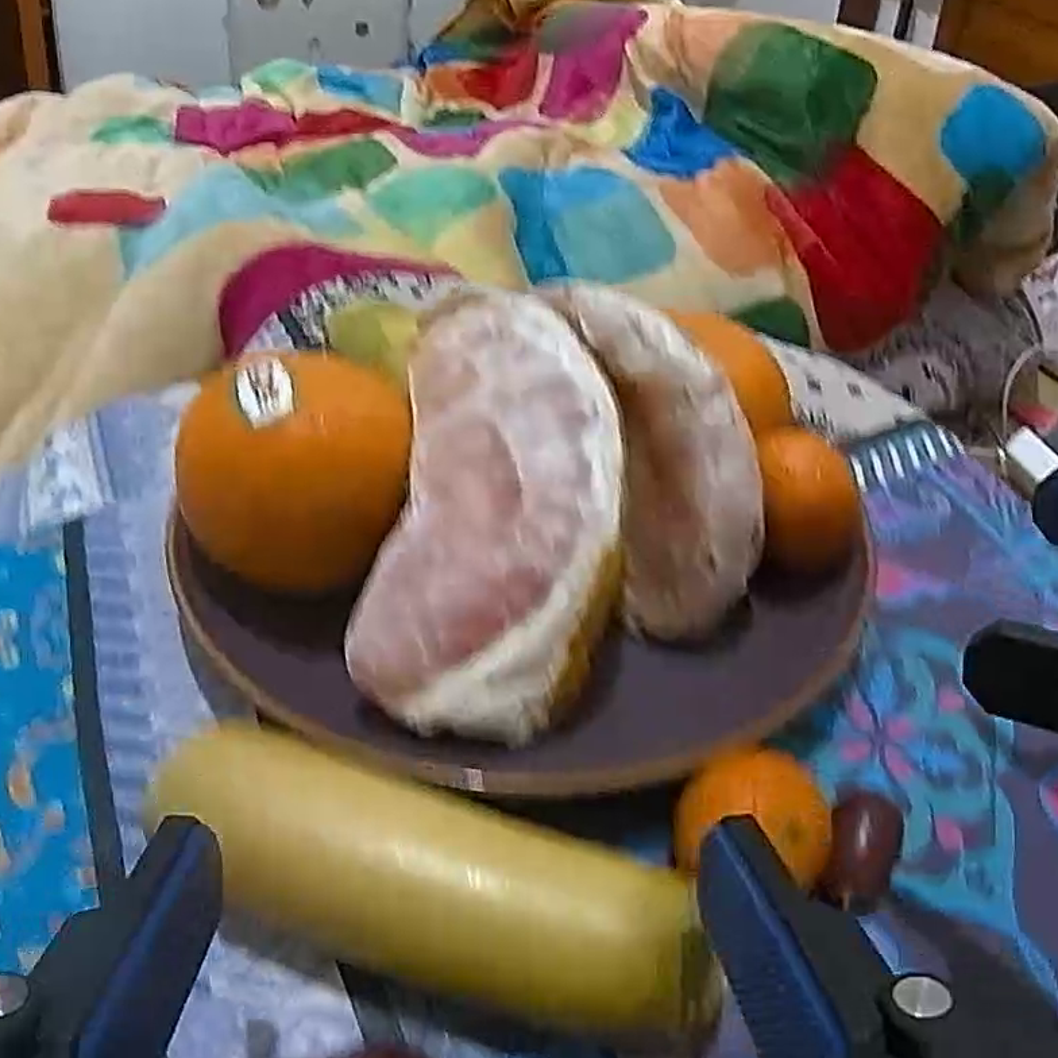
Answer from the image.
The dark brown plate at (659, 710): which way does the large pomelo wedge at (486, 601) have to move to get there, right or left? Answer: right
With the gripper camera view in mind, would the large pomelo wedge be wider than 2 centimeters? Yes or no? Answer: yes
